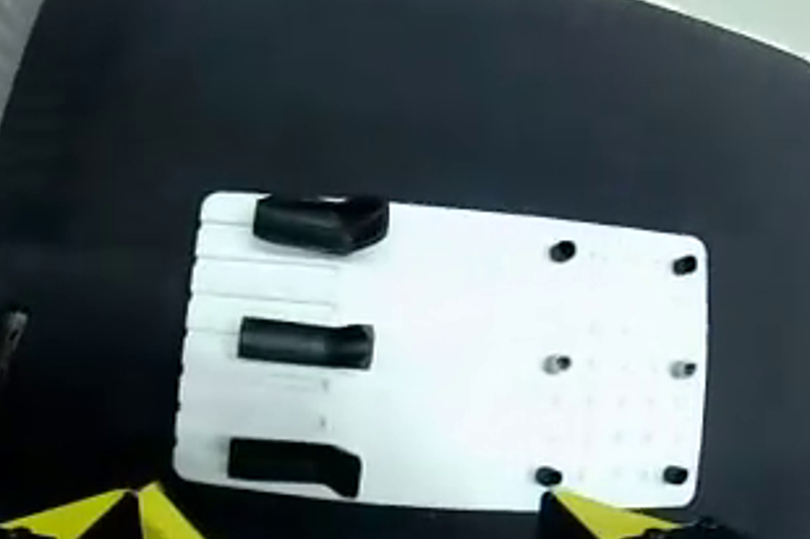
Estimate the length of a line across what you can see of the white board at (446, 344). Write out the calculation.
True span ≈ 15.8 cm
Endpoints: (432, 506), (458, 209)
Span in pixels = √((458 - 432)² + (506 - 209)²) = 298 px
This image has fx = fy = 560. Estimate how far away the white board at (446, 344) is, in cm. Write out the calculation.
Depth = focal length × true span / span in pixels = 560 × 15.8 / 298 = 29.7 cm
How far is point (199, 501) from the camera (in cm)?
27.9
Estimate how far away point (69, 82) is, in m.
0.318
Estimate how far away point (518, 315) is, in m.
0.284
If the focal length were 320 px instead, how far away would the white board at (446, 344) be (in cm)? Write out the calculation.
Depth = focal length × true span / span in pixels = 320 × 15.8 / 298 = 17.0 cm
